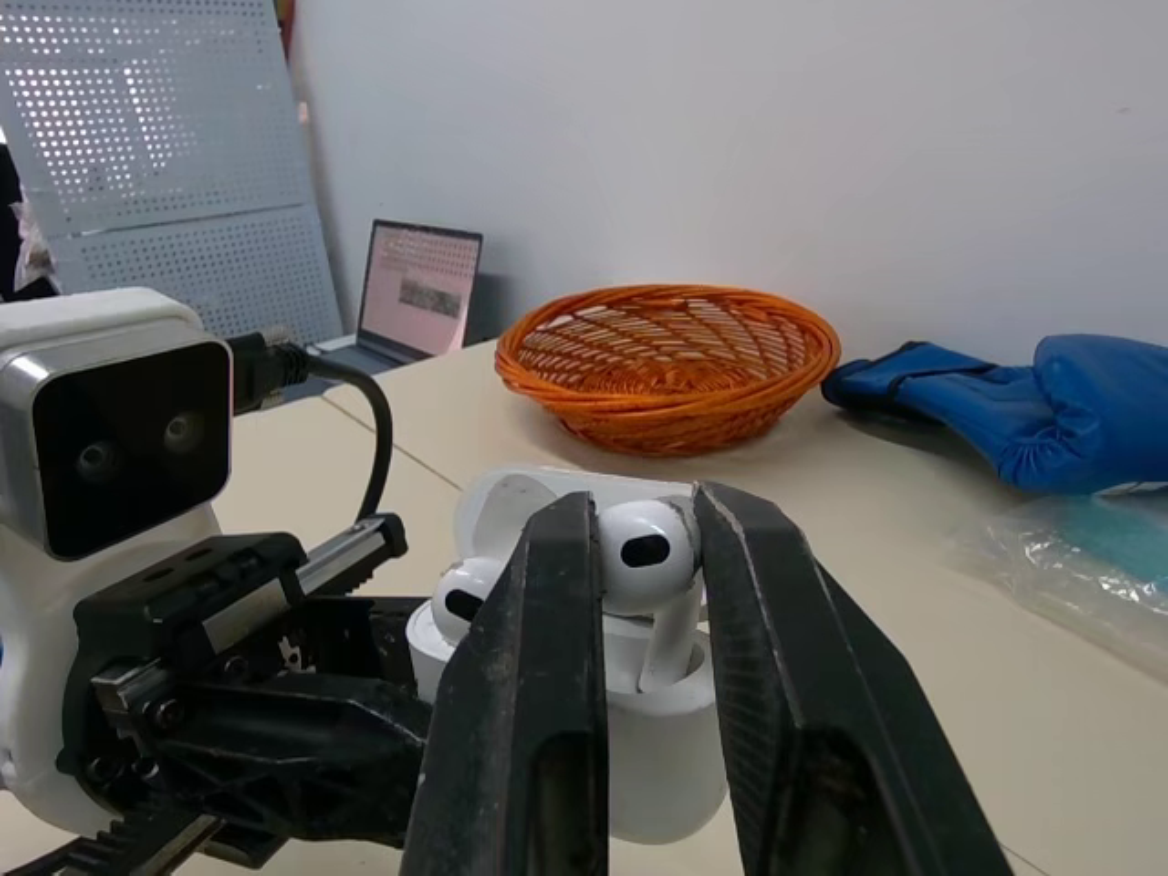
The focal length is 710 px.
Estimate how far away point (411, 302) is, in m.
1.091
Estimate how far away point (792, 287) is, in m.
0.670
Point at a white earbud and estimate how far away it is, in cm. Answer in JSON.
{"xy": [650, 548], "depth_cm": 9.3}
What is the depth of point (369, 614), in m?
0.153
